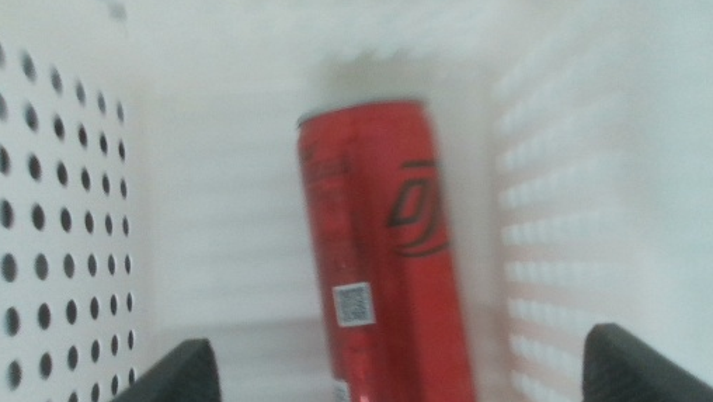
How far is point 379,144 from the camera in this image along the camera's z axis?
0.708 ft

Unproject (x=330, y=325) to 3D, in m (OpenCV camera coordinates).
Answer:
(-0.009, 0.044, 0.224)

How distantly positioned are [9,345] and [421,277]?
0.401 ft

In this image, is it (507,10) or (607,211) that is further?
(507,10)

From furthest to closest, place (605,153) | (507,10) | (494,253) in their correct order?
1. (494,253)
2. (507,10)
3. (605,153)

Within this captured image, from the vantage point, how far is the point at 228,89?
272 mm

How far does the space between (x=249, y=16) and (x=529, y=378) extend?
17.7cm

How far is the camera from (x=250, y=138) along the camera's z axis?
0.272 meters

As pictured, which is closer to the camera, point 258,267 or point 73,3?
point 73,3

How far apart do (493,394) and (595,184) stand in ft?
0.389

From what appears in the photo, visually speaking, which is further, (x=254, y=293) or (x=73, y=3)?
(x=254, y=293)

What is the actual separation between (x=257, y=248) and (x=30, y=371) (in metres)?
0.104

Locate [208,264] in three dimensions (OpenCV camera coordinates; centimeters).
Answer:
(-6.1, 2.7, 26.8)

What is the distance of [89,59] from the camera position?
8.95 inches

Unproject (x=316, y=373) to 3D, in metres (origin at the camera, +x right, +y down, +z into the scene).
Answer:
(-0.017, 0.072, 0.264)

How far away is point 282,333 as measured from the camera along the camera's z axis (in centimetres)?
26.5

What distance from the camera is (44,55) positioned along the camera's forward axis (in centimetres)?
20.5

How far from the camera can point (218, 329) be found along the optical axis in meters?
0.266

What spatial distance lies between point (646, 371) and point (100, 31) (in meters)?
0.204

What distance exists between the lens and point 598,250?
19.8 cm

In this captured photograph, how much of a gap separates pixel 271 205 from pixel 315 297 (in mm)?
43

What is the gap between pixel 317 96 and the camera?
0.278 meters

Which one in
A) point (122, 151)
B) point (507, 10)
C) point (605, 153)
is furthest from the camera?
point (122, 151)
